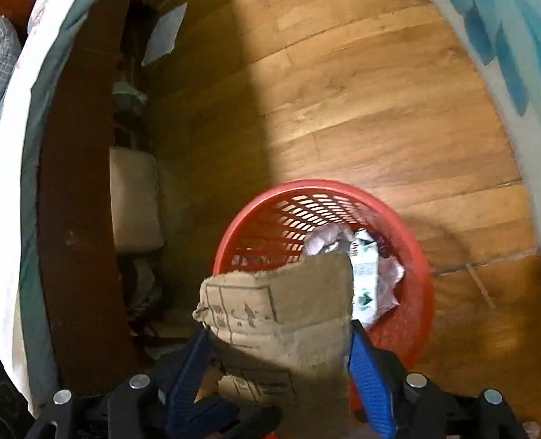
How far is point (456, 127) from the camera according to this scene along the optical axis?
42.4 centimetres

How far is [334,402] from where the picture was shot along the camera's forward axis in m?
0.112

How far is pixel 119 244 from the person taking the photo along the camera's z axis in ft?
2.026

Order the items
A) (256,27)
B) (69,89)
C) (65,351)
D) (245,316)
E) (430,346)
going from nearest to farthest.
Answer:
1. (245,316)
2. (65,351)
3. (69,89)
4. (430,346)
5. (256,27)

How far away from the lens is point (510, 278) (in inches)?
14.19

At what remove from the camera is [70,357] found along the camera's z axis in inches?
10.95

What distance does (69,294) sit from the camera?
30.8cm

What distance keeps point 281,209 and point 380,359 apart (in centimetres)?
27.5

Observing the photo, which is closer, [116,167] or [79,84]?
[79,84]

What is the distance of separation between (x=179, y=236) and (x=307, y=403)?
679mm

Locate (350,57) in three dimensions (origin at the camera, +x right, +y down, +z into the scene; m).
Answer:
(0.172, -0.366, 0.528)

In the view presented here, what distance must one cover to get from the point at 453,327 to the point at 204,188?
2.115ft

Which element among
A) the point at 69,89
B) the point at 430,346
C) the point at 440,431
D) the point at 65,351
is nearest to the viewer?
the point at 440,431

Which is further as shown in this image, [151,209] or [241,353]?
[151,209]

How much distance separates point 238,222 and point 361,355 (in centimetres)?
25.5

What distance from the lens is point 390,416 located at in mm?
61

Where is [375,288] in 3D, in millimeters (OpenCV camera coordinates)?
(175, 112, 430)

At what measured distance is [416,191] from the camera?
46.2 cm

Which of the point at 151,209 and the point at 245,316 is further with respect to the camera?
the point at 151,209

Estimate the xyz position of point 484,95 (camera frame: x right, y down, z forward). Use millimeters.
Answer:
(414, -265, 391)

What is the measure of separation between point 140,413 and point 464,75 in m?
0.658

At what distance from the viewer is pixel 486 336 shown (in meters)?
0.373

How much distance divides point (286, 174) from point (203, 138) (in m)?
0.270
